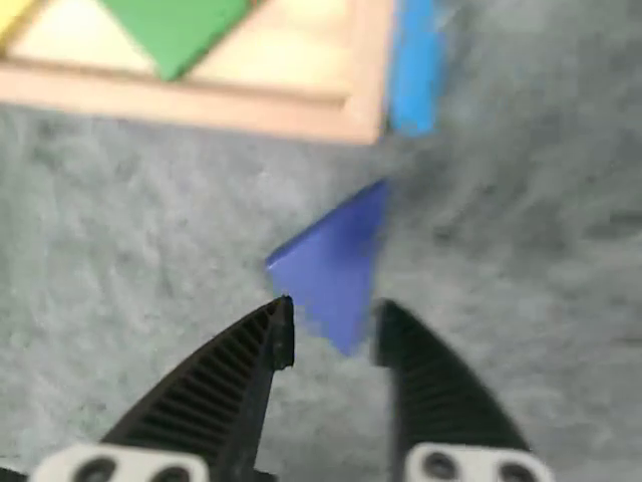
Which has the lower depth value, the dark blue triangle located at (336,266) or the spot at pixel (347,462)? The dark blue triangle located at (336,266) is the nearer one.
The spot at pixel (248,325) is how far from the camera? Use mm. Close to 113 mm.
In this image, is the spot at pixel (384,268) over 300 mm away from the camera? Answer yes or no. no
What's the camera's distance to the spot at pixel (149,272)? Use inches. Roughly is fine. Approximately 6 in.
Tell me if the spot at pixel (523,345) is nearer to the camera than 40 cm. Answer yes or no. yes
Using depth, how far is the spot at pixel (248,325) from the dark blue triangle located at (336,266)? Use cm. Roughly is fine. 4 cm
